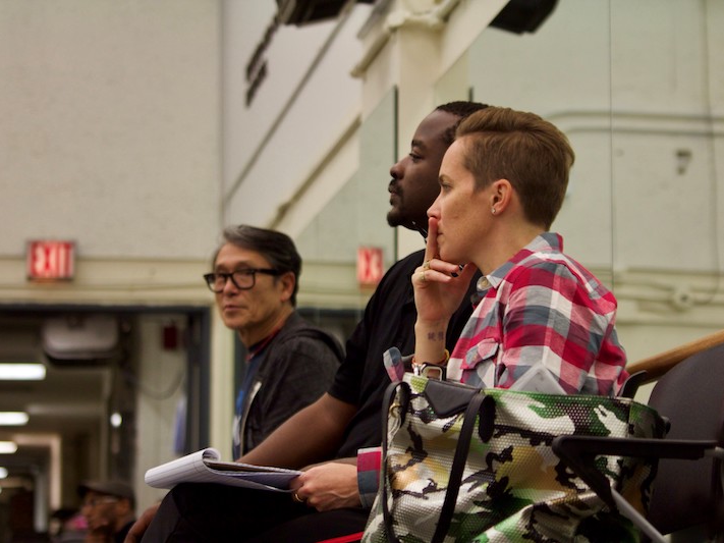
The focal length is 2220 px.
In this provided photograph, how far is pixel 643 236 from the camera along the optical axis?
5.53 m

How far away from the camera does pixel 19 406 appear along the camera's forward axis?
25.8 m

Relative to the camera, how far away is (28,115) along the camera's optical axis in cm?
1326

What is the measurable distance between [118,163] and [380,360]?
9566 mm

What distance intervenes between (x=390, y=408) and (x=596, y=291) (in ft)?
1.09

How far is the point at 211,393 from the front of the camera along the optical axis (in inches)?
525

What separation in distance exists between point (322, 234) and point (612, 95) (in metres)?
4.40

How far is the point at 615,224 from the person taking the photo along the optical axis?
5174mm

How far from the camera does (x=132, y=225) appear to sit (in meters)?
13.3

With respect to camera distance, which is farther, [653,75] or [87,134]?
[87,134]

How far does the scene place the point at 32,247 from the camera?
1282cm

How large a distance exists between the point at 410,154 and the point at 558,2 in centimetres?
119

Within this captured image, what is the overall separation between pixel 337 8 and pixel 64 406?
55.7ft

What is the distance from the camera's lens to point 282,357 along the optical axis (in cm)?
507

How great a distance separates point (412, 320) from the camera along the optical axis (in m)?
3.94

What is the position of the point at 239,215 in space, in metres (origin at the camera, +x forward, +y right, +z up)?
(12.94, -0.71, 0.33)

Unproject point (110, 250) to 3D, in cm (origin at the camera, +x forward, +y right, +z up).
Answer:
(1313, -149, 13)

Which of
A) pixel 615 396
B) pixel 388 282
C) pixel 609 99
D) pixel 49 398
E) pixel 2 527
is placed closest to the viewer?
pixel 615 396

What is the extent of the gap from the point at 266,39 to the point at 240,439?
6.90 metres

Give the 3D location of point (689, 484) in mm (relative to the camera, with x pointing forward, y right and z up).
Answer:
(2842, 421, -273)

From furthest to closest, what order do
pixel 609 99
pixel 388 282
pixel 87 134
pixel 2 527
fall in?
pixel 2 527
pixel 87 134
pixel 609 99
pixel 388 282

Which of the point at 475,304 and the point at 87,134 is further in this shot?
the point at 87,134
